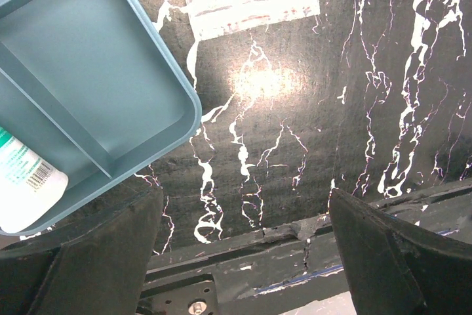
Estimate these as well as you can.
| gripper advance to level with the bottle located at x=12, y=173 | 0.01 meters |
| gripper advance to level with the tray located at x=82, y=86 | 0.07 meters |
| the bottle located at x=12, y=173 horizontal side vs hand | left |
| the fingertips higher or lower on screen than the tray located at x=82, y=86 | lower |
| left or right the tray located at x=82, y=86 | left |
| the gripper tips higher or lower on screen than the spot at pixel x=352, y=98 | lower |
